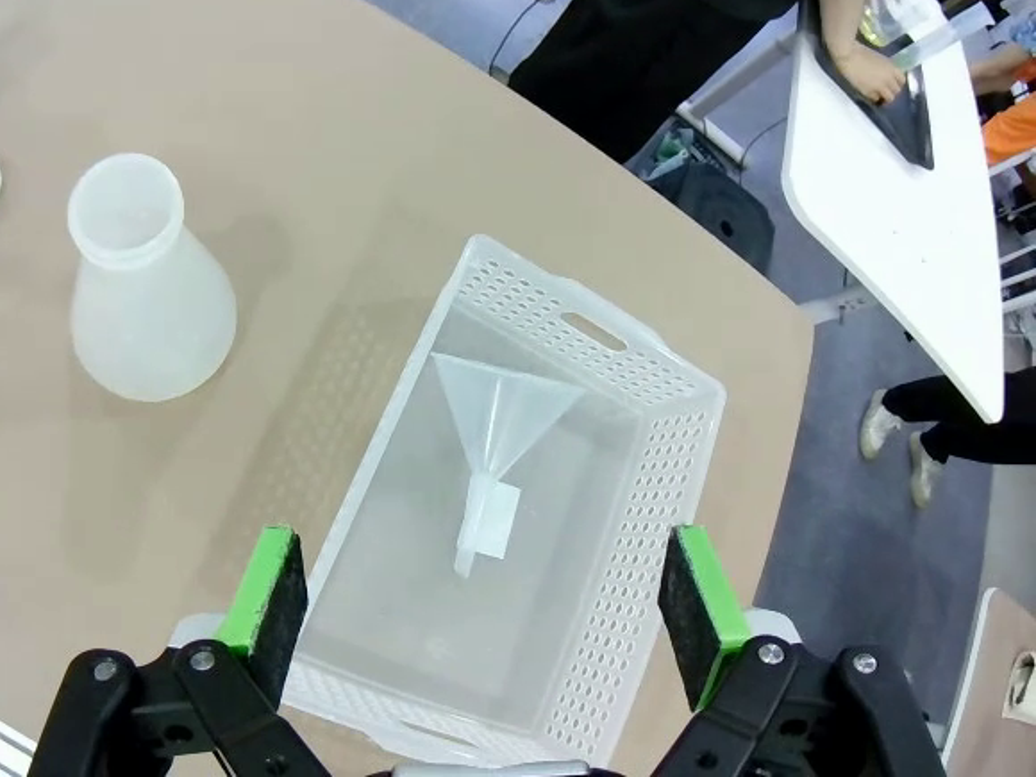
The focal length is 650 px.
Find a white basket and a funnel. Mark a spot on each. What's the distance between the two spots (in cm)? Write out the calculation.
White basket: pixel (645, 388), depth ≈ 46.5 cm
Funnel: pixel (506, 409), depth ≈ 44.5 cm
Gap across the image ≈ 10.5 cm
Depth gap = 46.5 - 44.5 = 2.0 cm
Straight-line distance = sqrt(gap across the image^2 + depth gap^2) = sqrt(10.5^2 + 2.0^2) = 10.7 cm
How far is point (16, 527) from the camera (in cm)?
31.3
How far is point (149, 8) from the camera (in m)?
0.409
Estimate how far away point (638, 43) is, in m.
0.886
